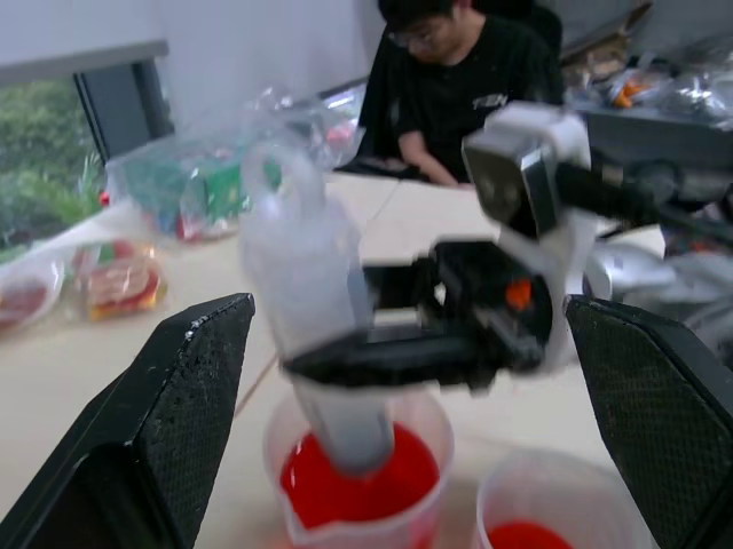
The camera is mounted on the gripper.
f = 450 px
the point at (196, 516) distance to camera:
2.7 in
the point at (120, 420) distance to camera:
2.3 in
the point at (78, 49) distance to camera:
30.8 in
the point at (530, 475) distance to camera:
9.6 in
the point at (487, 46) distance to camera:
40.1 in
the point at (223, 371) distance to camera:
3.3 in
